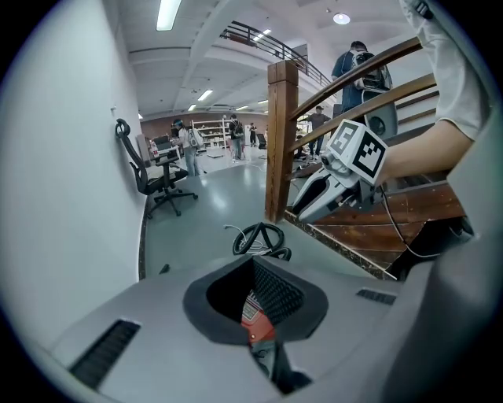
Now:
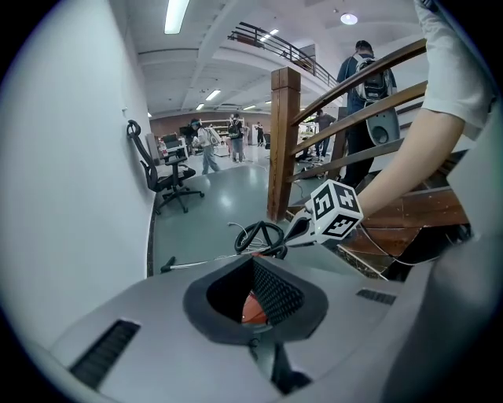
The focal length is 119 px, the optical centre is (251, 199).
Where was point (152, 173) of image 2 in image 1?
[142, 175]
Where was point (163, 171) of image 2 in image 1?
[154, 173]
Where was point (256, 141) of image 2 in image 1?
[249, 141]
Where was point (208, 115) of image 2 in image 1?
[200, 116]
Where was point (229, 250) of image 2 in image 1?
[228, 254]
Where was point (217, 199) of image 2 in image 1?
[211, 201]
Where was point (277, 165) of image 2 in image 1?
[275, 163]
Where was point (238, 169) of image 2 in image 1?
[232, 170]
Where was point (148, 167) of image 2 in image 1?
[137, 168]
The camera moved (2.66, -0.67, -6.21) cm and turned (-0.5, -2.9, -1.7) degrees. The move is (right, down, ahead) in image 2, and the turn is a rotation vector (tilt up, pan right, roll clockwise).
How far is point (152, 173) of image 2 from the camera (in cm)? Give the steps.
Match in image 1: (142, 175)
Lens distortion: too large to triangulate
Depth by eye ≈ 104.1 cm
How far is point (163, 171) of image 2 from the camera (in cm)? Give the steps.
Match in image 1: (154, 173)
Lens distortion: too large to triangulate
Depth by eye ≈ 114.7 cm
